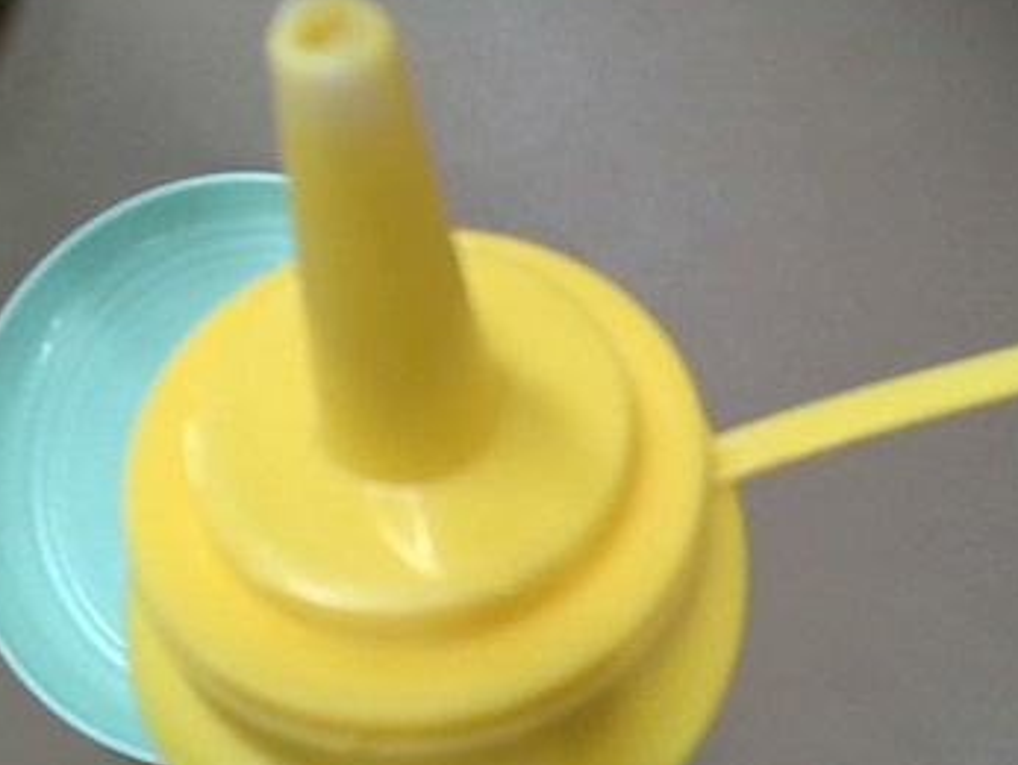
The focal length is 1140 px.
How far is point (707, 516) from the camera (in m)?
0.087
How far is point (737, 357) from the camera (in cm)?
38.9
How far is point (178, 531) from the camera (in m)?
0.078
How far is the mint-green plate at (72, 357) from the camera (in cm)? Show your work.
Actual size ≈ 17.3 cm
Opposite edges: (30, 690), (162, 187)
Apparent size = √((162 - 30)² + (690 - 187)²) = 520 px
Depth = focal length · actual size / apparent size = 1140 · 17.3 / 520 = 37.9 cm
